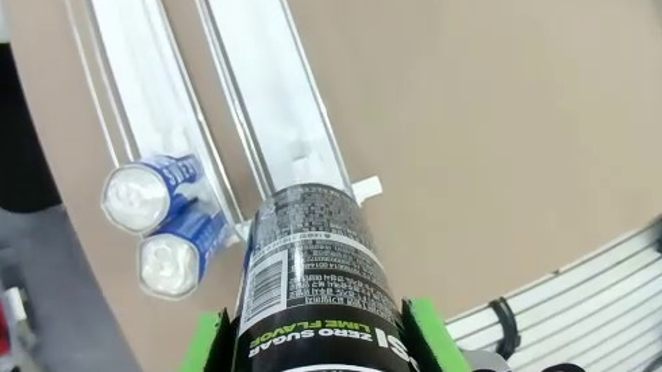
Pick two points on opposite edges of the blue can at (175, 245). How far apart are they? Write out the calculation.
Actual size ≈ 4.7 cm
Edge pixels: (154, 232), (207, 267)
Size in pixels = √((207 − 154)² + (267 − 232)²) = 64 px
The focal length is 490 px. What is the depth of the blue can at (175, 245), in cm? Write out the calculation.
Depth = focal length × actual size / size in pixels = 490 × 4.7 / 64 = 36.0 cm
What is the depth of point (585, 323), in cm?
64.7
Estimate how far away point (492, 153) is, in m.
0.47
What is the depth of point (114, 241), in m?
0.48
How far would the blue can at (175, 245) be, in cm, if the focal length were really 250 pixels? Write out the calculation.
Depth = focal length × actual size / size in pixels = 250 × 4.7 / 64 = 18.4 cm
